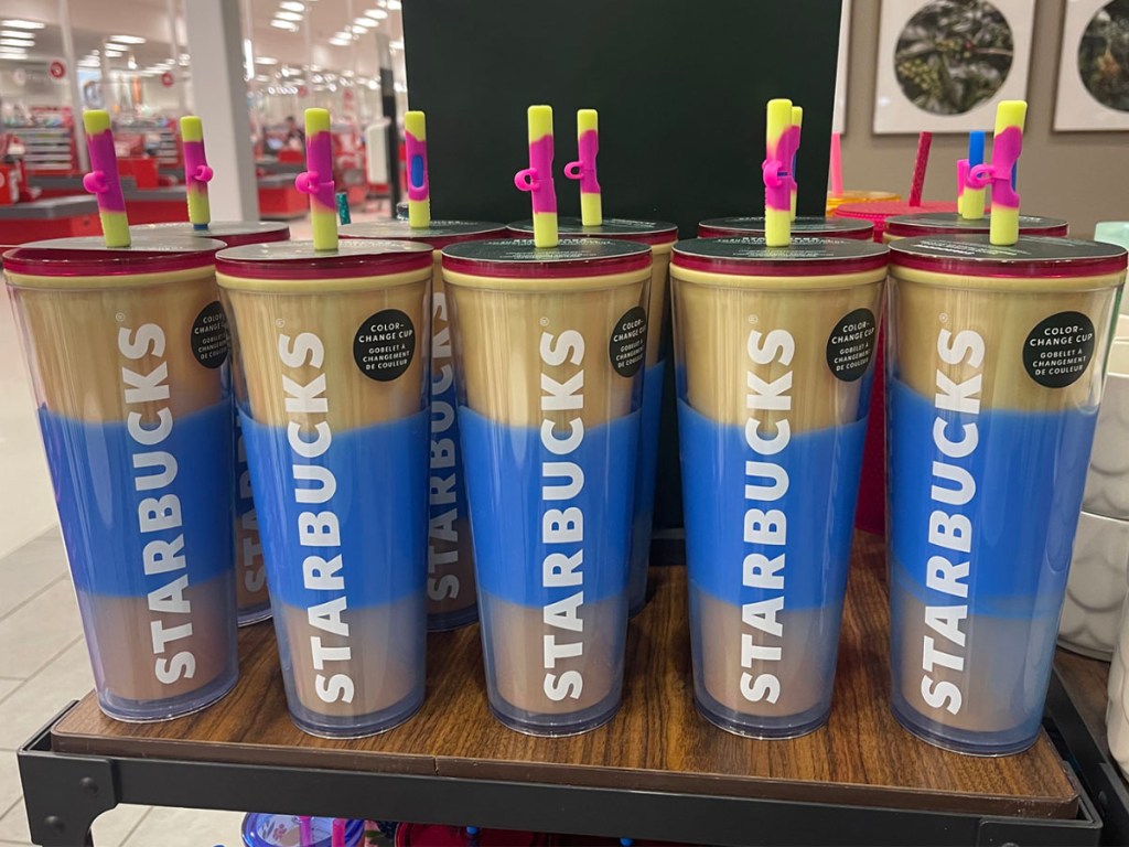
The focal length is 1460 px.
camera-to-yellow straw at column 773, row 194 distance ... 676 mm
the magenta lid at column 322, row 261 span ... 95 mm
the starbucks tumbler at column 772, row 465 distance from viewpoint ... 655 mm
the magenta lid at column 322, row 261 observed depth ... 636 mm
